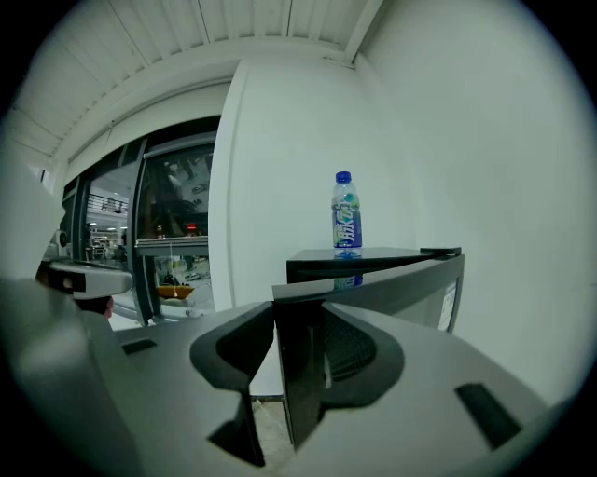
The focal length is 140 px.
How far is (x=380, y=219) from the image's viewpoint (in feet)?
2.287

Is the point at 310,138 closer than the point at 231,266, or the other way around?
the point at 231,266

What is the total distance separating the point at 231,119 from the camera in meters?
0.622

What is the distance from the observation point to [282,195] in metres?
0.648

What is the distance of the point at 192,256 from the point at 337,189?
3.373 ft

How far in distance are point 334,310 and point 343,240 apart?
0.243 meters

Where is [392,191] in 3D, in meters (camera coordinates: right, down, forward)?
(0.537, -0.258, 0.714)

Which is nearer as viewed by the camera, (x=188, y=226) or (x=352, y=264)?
(x=352, y=264)

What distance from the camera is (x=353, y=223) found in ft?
1.015

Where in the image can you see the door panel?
[401, 280]

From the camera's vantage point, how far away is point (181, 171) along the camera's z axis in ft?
2.854

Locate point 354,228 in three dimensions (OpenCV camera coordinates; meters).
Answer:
(0.124, -0.016, 0.309)

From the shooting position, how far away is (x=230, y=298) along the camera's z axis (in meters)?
0.589

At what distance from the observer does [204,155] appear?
88.0cm

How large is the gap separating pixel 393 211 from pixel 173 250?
1432 mm

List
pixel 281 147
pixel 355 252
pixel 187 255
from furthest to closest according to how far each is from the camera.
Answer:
1. pixel 187 255
2. pixel 281 147
3. pixel 355 252

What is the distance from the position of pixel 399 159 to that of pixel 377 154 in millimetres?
137

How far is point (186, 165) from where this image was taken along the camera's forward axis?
0.871 metres
